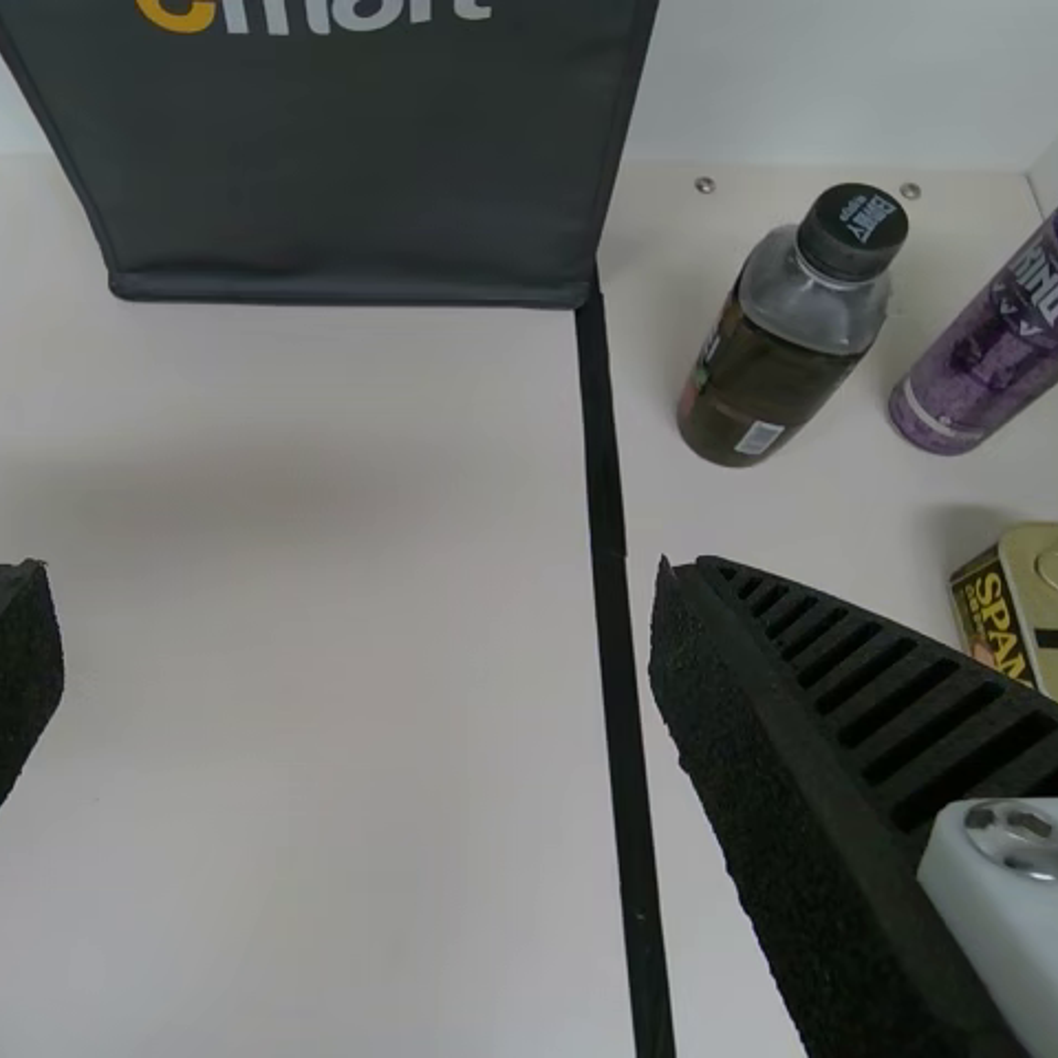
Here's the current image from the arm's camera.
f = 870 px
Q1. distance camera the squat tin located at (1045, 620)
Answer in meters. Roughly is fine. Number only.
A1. 0.41

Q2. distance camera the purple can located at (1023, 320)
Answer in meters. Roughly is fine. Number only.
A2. 0.41

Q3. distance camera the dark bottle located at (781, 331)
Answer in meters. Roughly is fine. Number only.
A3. 0.39

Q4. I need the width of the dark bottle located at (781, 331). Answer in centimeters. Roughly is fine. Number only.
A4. 7

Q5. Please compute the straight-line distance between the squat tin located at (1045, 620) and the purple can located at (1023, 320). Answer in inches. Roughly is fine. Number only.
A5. 6

